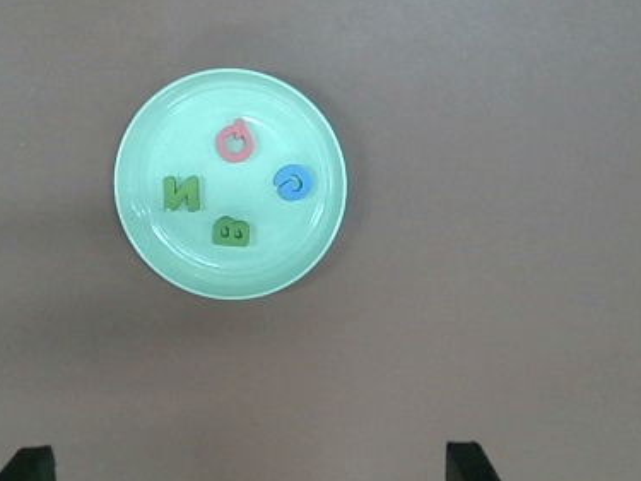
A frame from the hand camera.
distance from the point at (593, 298) to the mint plate located at (154, 144) is roughly 42 cm
The distance between the lens and the point at (542, 0) is 56 cm.
The vector from the point at (258, 331) to the point at (542, 0) has a length of 38 cm.
